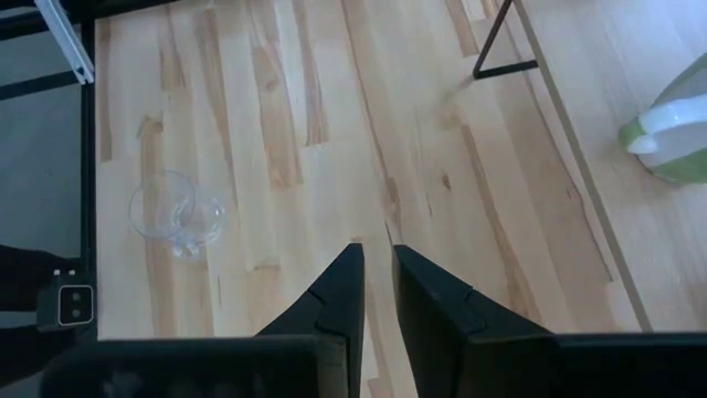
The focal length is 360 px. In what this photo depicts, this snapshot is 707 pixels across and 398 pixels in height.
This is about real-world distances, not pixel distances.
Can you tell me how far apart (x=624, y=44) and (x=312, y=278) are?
381 mm

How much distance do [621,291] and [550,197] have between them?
0.13m

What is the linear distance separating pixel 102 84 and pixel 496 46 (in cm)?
56.0

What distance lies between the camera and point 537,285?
15.86 inches

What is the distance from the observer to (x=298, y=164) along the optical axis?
0.46 m

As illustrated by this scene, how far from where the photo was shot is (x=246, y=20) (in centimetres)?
52.5

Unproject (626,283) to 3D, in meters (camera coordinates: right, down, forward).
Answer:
(0.206, 0.063, 0.265)

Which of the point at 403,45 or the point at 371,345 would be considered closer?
the point at 371,345

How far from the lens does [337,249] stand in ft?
1.41

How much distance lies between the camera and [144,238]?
44.8 centimetres

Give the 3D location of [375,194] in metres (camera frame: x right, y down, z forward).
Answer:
(0.029, -0.006, 0.444)

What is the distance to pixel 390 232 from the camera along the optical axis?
16.93 inches

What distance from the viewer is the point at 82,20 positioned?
1.768 ft

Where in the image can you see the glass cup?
[175,212]

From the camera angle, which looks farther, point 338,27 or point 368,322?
point 338,27

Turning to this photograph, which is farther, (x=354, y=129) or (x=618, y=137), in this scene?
(x=354, y=129)

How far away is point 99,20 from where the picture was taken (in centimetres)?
54.4

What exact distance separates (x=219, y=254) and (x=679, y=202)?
0.45 metres
